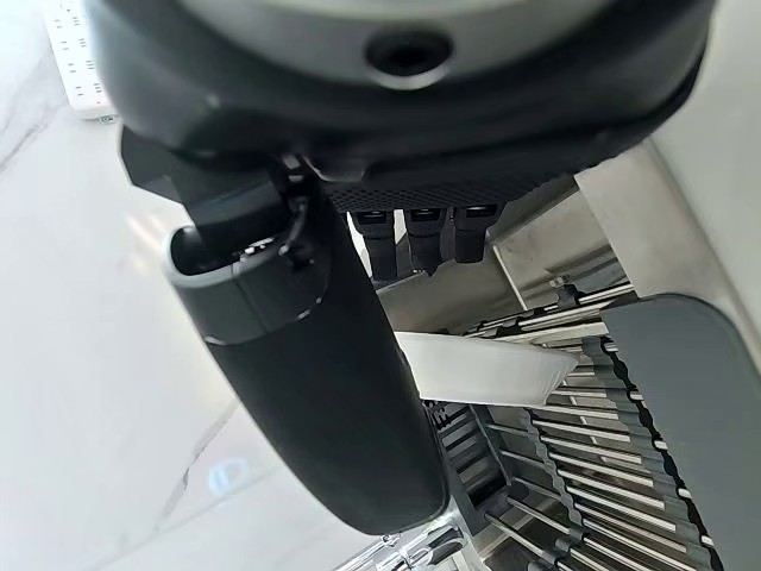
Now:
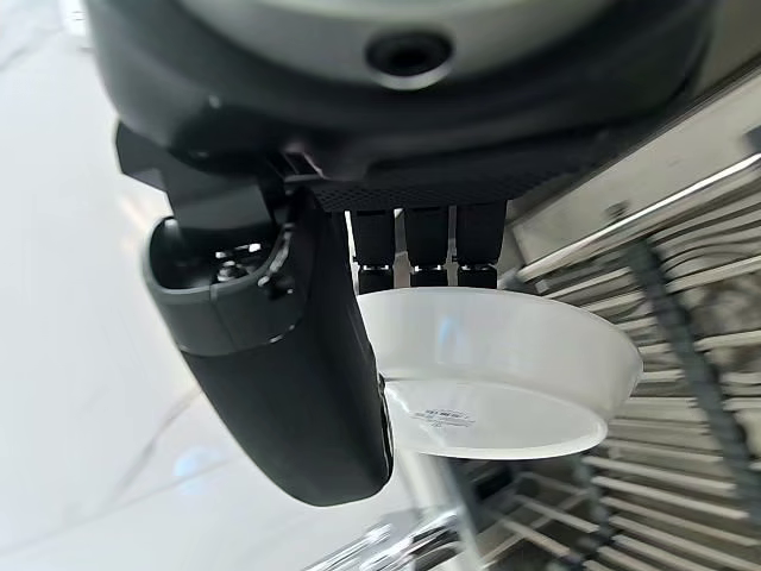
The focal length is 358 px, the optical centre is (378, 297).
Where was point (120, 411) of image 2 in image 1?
[159, 446]
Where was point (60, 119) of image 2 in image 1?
[76, 190]
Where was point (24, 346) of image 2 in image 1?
[71, 399]
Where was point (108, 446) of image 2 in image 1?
[152, 478]
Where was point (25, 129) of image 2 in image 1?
[47, 203]
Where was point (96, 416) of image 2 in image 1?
[139, 453]
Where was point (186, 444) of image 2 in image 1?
[217, 470]
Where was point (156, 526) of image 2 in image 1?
[199, 542]
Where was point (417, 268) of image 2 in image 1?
moved
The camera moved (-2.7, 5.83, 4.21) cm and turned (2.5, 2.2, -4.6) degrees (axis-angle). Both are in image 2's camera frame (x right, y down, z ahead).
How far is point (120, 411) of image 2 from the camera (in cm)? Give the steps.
In image 1: (159, 446)
Lens distortion: small
Corrected for the turn = (159, 446) rotated by (-2.5, -2.2, 4.6) degrees = (123, 449)
Parallax in y = 449 - 411 = 38 px
Pixels from centre = 449 - 297 = 152 px
Depth = (focal length × move down - pixels from centre × move ahead) / parallax = (358 × 5.83 - 152 × 4.21) / 38 = (2087.14 - 639.92) / 38 = 1447.22 / 38 = 38.1 cm
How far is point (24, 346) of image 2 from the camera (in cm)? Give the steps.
In image 1: (71, 399)
Lens distortion: small
Corrected for the turn = (71, 399) rotated by (-2.5, -2.2, 4.6) degrees = (34, 393)
Parallax in y = 393 - 346 = 47 px
Pixels from centre = 393 - 297 = 96 px
Depth = (focal length × move down - pixels from centre × move ahead) / parallax = (358 × 5.83 - 96 × 4.21) / 47 = (2087.14 - 404.16) / 47 = 1682.98 / 47 = 35.8 cm
